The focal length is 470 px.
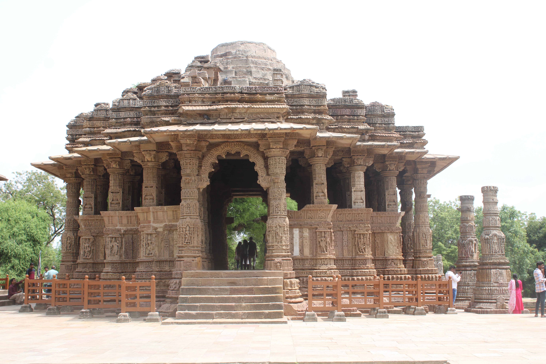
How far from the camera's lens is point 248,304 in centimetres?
965

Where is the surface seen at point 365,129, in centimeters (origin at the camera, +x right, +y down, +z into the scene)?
(264, -148, 1343)

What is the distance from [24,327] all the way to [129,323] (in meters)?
2.06

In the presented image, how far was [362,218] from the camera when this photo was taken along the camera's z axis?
12500 millimetres

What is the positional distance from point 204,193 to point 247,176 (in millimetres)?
5723

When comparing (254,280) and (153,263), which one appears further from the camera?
(153,263)

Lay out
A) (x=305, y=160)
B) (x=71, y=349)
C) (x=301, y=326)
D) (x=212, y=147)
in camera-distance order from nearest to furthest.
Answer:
(x=71, y=349) → (x=301, y=326) → (x=212, y=147) → (x=305, y=160)

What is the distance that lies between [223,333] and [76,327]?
3.19 m

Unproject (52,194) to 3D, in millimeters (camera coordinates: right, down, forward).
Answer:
(-16421, 964, 35062)

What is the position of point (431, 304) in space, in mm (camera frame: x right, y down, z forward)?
(3929, 3035, 11672)

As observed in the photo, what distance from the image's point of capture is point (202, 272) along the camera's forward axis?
33.9ft

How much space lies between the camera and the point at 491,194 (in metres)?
13.4

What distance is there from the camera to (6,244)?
26516 millimetres

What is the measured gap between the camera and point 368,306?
10.5 metres

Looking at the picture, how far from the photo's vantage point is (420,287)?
1108 centimetres

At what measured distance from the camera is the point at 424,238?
14484 millimetres

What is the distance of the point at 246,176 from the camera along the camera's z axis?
1805 centimetres

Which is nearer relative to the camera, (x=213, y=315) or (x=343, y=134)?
(x=213, y=315)

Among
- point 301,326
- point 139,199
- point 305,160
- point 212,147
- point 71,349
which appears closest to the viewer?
point 71,349

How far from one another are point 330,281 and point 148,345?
433 cm

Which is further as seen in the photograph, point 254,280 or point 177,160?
point 177,160

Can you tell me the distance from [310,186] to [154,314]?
23.8ft

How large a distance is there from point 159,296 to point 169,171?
4245 millimetres
